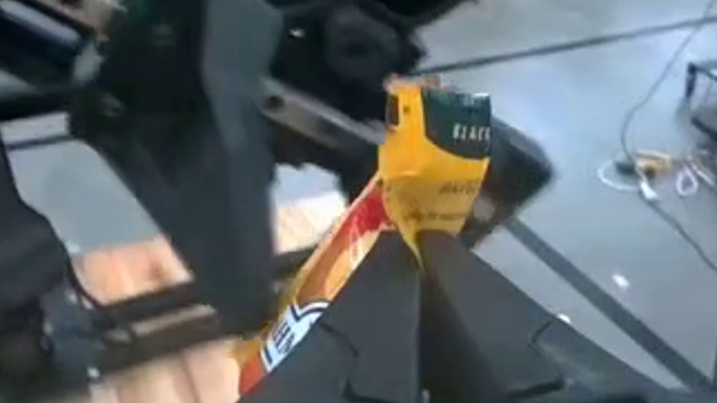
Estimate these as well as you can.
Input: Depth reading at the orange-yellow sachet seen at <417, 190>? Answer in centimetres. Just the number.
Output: 10.8
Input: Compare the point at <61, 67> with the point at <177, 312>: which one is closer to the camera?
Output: point at <61, 67>
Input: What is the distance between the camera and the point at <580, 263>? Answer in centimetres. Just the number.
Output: 220.9
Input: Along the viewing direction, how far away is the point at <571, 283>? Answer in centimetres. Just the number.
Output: 212.9
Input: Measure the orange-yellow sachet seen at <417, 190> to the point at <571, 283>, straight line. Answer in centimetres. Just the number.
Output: 212.3
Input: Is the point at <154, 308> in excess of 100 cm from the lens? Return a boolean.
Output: False
